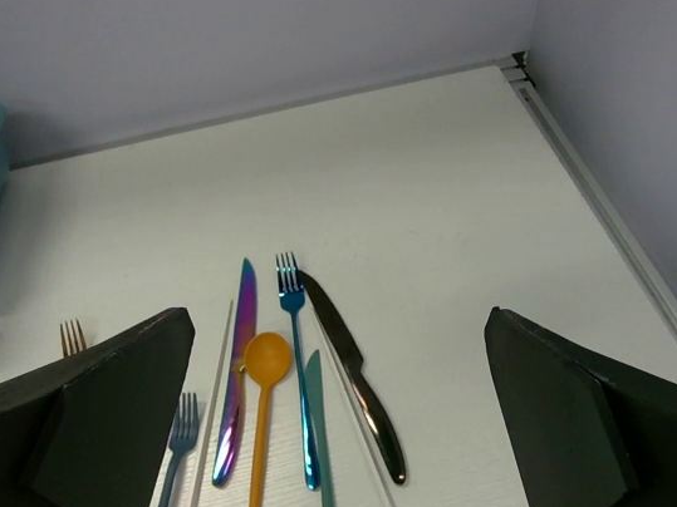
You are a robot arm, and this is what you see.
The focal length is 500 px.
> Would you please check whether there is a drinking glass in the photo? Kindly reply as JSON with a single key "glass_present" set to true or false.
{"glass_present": false}
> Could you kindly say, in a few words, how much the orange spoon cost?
Sorry, the photo can't show that.
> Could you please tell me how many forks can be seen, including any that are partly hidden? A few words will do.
Three forks
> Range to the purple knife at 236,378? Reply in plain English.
Depth: 0.426 meters.
